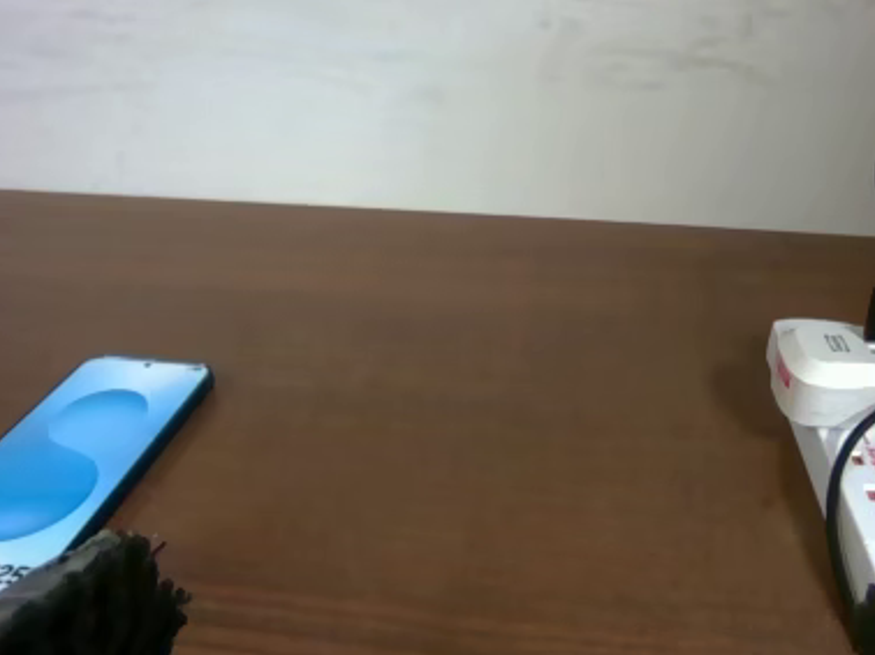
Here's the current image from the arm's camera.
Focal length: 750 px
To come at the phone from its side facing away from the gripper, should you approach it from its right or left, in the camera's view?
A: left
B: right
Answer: A
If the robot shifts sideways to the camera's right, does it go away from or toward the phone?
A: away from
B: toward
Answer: A
